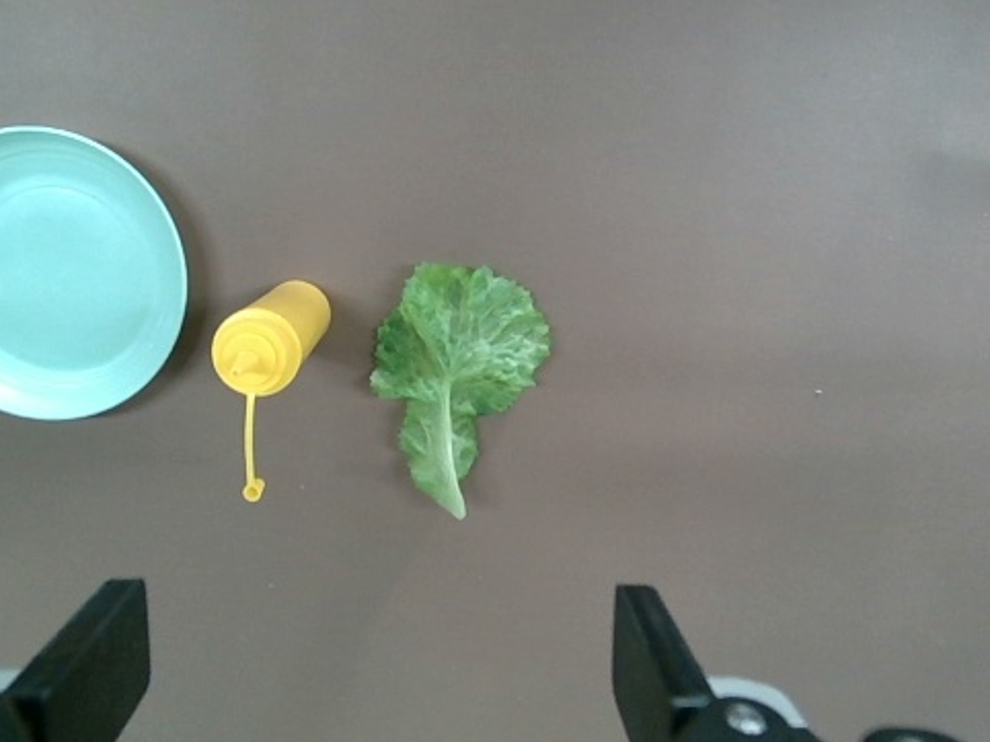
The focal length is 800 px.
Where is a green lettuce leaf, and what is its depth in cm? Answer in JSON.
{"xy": [465, 340], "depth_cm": 54.5}
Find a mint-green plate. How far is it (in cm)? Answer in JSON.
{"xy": [40, 280], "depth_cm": 55.5}
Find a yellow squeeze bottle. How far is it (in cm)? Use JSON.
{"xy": [263, 340], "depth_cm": 41.5}
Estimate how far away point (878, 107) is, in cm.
53.3
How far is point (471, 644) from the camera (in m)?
0.606
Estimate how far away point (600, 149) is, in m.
0.540
